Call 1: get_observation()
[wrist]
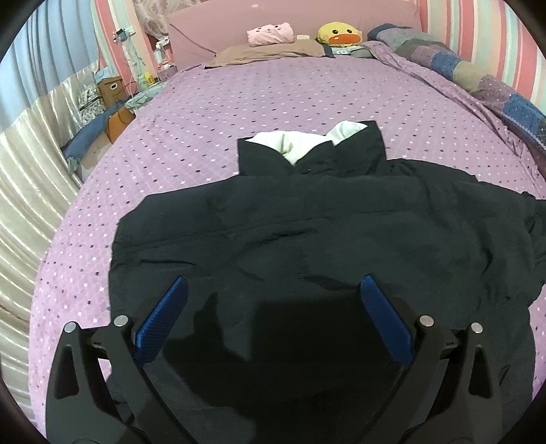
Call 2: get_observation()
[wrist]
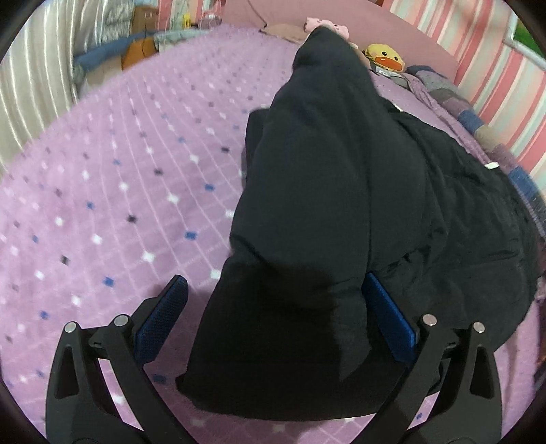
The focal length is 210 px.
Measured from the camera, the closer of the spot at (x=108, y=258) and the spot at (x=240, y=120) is the spot at (x=108, y=258).
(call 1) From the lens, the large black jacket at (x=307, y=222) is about 16.3 centimeters away.
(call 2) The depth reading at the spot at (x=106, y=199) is 12.5 centimeters.
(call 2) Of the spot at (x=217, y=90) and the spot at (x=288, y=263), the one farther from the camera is the spot at (x=217, y=90).
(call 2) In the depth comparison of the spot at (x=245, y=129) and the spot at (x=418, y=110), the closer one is the spot at (x=245, y=129).
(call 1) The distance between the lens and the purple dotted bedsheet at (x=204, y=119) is 52.9 centimeters.
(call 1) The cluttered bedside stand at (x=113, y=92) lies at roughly 116.8 centimeters from the camera.
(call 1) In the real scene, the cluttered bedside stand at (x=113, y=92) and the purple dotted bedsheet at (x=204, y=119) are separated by 156.2 centimeters, point to point.
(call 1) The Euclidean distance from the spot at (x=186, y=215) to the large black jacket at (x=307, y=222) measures 10.8 centimeters.
